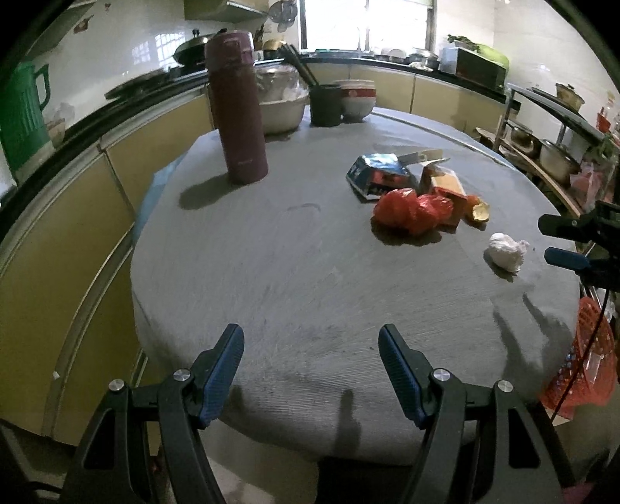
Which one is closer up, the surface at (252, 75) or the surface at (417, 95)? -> the surface at (252, 75)
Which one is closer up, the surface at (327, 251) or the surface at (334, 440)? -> the surface at (334, 440)
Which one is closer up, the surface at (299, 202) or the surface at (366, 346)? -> the surface at (366, 346)
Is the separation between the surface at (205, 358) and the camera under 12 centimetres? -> yes
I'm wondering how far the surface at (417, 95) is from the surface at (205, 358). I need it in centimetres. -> 175 centimetres
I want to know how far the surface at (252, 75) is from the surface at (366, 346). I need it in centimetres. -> 33 centimetres
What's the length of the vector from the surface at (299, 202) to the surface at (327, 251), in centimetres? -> 9 centimetres
